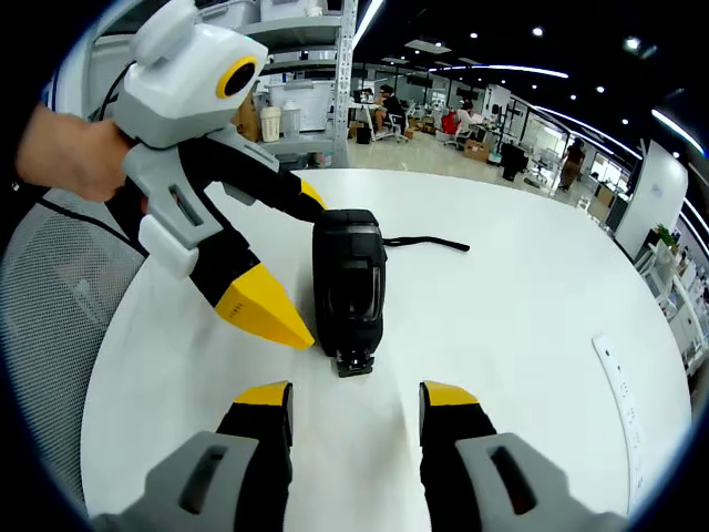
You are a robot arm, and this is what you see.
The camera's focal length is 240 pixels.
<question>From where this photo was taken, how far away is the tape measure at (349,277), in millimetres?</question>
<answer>The camera is 127 millimetres from the tape measure at (349,277).</answer>
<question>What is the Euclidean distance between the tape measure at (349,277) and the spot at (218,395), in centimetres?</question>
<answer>The distance is about 12.9 centimetres.</answer>
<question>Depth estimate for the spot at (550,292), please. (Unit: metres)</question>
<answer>I'd say 0.226 metres.</answer>
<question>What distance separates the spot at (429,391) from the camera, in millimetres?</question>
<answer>Looks like 94 millimetres.</answer>
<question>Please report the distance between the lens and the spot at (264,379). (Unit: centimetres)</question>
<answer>The depth is 14.6 centimetres.</answer>
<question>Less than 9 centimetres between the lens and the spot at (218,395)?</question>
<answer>no</answer>
